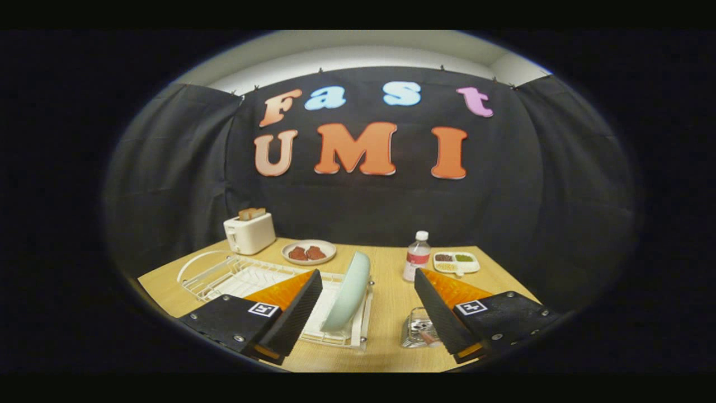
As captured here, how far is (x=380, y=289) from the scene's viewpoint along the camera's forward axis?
0.44m

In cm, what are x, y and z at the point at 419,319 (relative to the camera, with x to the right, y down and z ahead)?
(9.6, 20.9, 24.0)

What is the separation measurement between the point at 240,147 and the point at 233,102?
42.9 centimetres

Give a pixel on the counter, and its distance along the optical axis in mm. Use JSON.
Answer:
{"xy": [386, 301], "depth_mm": 378}

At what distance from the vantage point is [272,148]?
0.80m

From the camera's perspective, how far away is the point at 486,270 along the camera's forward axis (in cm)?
48.7

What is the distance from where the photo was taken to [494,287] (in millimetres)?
372

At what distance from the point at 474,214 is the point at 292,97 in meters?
1.11

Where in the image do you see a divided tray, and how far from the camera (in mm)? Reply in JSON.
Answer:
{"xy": [456, 261], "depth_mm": 554}

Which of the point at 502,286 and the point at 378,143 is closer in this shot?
the point at 502,286

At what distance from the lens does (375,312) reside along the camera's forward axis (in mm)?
337

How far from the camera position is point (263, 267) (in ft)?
1.64

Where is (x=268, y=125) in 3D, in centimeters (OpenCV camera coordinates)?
(-50.0, -51.0, 79.0)

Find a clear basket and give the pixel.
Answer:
(415, 327)

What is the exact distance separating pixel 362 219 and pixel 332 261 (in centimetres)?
25.8

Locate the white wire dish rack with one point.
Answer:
(235, 275)

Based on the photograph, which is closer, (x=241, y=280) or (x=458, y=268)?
(x=241, y=280)

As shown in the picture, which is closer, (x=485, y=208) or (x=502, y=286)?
(x=502, y=286)

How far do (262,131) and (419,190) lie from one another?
86.7cm

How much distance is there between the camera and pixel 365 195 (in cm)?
76.2

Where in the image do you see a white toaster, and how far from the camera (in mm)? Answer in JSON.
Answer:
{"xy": [249, 232], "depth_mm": 561}

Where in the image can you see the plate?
(348, 292)

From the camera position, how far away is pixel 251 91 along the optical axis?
0.78 m
